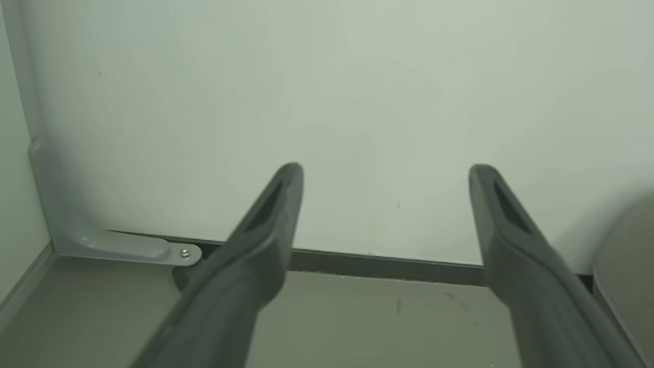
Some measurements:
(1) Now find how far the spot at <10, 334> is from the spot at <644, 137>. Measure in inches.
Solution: 37.6 inches
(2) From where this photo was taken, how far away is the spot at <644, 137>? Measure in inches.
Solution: 22.7 inches
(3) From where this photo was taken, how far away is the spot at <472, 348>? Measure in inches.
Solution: 26.6 inches
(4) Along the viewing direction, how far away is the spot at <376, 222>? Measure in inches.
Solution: 27.6 inches
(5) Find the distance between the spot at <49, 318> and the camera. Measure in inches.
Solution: 25.7 inches
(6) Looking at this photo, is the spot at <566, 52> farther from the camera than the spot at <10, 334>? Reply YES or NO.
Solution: NO
